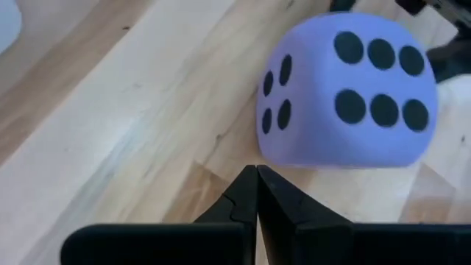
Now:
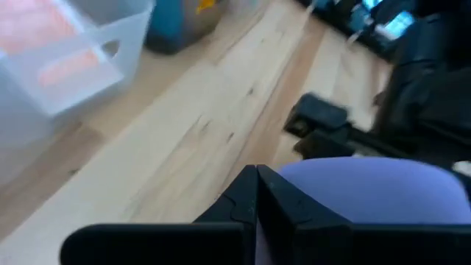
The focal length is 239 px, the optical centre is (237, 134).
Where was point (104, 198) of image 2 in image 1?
[169, 70]
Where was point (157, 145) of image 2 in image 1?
[217, 22]
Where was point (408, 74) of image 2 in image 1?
moved
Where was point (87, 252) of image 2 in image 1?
on the gripper
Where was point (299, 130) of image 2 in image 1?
moved
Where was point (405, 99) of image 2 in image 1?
moved
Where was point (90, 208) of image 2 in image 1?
[157, 78]
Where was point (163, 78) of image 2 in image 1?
out of view
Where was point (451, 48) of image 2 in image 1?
moved
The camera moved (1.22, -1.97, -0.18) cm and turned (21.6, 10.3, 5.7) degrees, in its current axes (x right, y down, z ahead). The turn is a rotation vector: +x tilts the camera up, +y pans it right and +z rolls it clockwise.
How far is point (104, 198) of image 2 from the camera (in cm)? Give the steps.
Same point in image 1: (169, 70)
Lens distortion: small
Corrected for the turn = (169, 70) rotated by (-21.6, -10.3, -5.7) degrees = (120, 170)
Shift in y = 170 − 198 = -28 px
Pixels from centre = 170 − 134 = 36 px
Depth = (focal length × move down − pixels from centre × move ahead) / shift = (239 × (-1.97) − 36 × (-0.18)) / (-28) = (-470.83 − (-6.48)) / (-28) = -464.35 / (-28) = 16.6 cm
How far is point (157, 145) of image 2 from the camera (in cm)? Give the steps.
Same point in image 1: (217, 22)
Lens distortion: small
Corrected for the turn = (217, 22) rotated by (-21.6, -10.3, -5.7) degrees = (170, 122)
Shift in y = 122 − 145 = -23 px
Pixels from centre = 122 − 134 = -12 px
Depth = (focal length × move down − pixels from centre × move ahead) / shift = (239 × (-1.97) − (-12) × (-0.18)) / (-23) = (-470.83 − 2.16) / (-23) = -472.99 / (-23) = 20.6 cm
